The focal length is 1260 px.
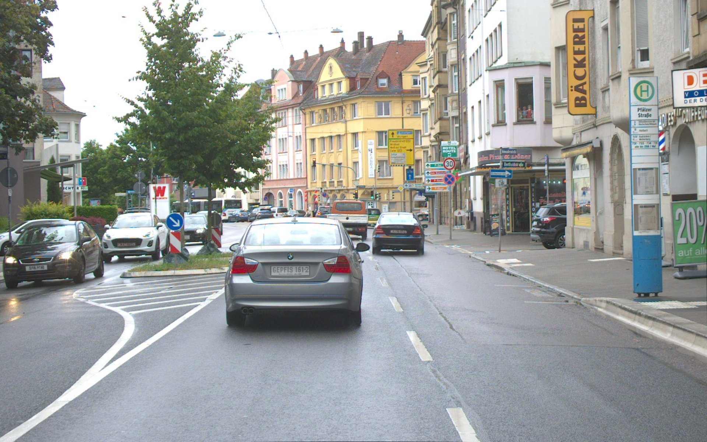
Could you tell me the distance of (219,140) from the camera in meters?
31.4

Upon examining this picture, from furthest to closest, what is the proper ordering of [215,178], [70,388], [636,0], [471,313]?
[215,178]
[636,0]
[471,313]
[70,388]

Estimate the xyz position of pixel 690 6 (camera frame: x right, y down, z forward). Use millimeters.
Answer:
(7460, -4584, 27746)

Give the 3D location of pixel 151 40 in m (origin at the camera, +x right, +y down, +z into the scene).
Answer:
(-4.94, -4.32, 31.18)

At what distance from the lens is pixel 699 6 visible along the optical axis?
2777cm

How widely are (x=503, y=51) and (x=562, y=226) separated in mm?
20110

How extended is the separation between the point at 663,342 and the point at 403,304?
4.96m

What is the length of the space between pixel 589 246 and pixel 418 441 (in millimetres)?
32261

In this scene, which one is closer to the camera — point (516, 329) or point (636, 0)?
point (516, 329)

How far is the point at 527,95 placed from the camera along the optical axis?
55.9 m

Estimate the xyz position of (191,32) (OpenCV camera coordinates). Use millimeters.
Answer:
(-3879, -4454, 30711)

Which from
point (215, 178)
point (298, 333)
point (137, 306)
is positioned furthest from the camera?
point (215, 178)

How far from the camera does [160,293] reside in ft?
77.9

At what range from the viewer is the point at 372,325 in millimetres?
16621

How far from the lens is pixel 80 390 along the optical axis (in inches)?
422

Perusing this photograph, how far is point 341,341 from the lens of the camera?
14.6m

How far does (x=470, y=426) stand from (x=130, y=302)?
13.7m

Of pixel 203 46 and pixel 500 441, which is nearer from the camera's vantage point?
pixel 500 441

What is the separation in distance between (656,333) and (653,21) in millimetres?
15255

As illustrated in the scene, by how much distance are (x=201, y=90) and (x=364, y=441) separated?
73.9 ft

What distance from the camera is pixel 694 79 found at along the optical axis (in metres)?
23.2

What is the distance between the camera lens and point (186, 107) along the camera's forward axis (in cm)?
3024

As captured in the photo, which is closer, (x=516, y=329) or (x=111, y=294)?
(x=516, y=329)
